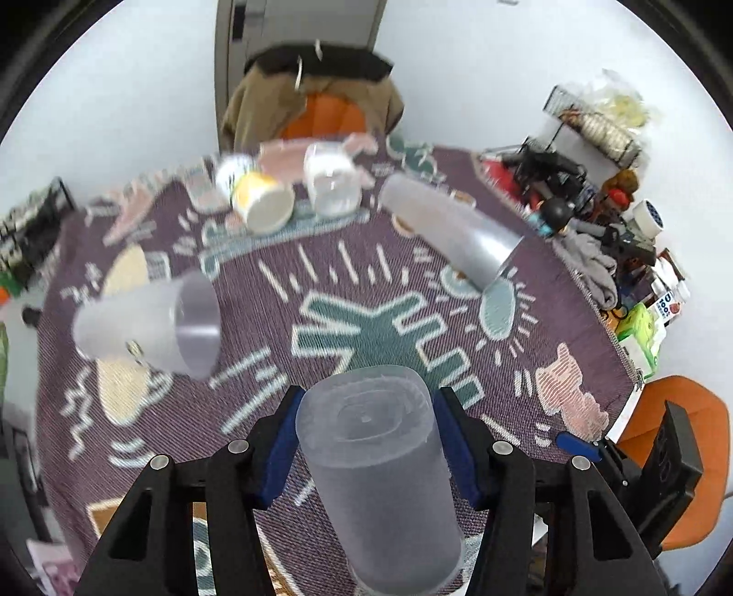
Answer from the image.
Operator: distance from the frosted plastic cup at <380, 477> to point <583, 472>?
Robot: about 3 inches
Operator: What's the camera's distance to the frosted plastic cup at <380, 477>?
Robot: about 4 inches
Operator: checking depth order, point <583, 472> or point <279, 398> nearer the camera?
Robot: point <583, 472>
Operator: What is the distance between the camera and point <287, 304>?
Robot: about 11 inches
Operator: How far away from the viewer does point <295, 359> sit?
Robot: about 10 inches
Operator: How far off is point <560, 438> from whoever took this picture?
Robot: about 9 inches
Operator: Which one is deeper in the image, point <516, 204> or point <194, 223>?
Robot: point <516, 204>
